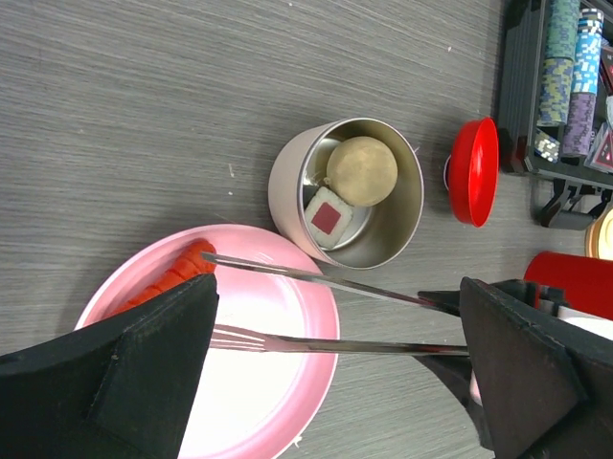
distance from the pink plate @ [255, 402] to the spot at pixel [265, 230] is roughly 147 millimetres
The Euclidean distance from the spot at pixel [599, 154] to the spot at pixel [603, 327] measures 395 millimetres.
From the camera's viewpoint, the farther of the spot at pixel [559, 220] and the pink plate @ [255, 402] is the spot at pixel [559, 220].
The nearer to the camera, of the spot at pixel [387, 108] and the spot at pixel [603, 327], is the spot at pixel [603, 327].
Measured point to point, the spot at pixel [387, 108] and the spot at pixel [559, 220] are 308 millimetres apart.
